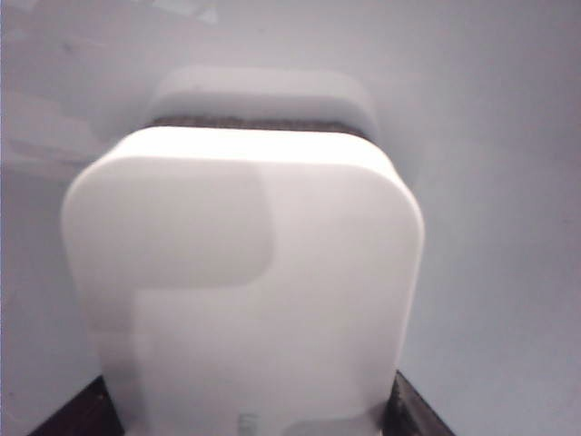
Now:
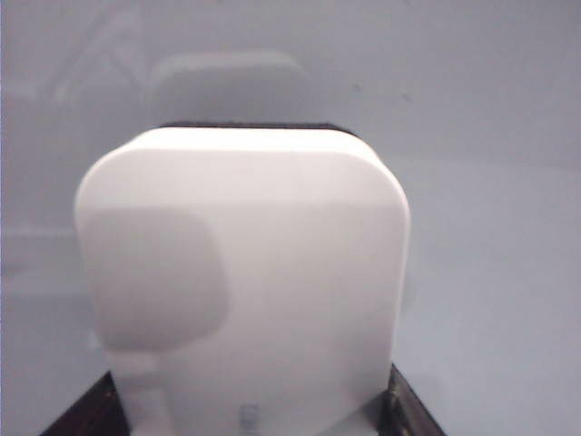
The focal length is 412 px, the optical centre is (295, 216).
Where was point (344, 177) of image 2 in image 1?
moved
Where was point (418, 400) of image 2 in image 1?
on the gripper
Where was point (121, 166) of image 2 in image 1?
moved
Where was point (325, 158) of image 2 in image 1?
moved
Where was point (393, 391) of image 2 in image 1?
on the gripper
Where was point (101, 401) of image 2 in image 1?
on the gripper
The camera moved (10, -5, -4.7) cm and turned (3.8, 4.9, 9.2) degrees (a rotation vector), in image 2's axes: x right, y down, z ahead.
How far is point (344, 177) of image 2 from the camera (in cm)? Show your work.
Match in image 1: it moved, so can't triangulate
Depth by eye ≈ 7.3 cm
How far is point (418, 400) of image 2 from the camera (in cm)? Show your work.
Match in image 1: it moves with the camera, so can't triangulate
Depth by eye ≈ 8.6 cm
